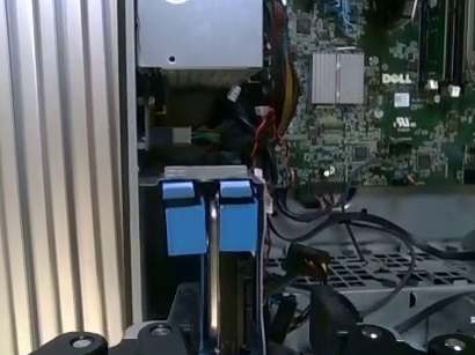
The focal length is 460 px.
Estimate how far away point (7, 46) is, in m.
0.38
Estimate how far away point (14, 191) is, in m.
0.39
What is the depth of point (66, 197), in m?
0.40
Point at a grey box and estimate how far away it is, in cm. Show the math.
Pixel: (336, 73)
Edge pixels: (311, 78), (364, 78)
Size in the image = 364 - 311 = 53 px
Actual size ~ 4.5 cm
Depth = focal length * actual size / size in the image = 460 * 4.5 / 53 = 39.1 cm
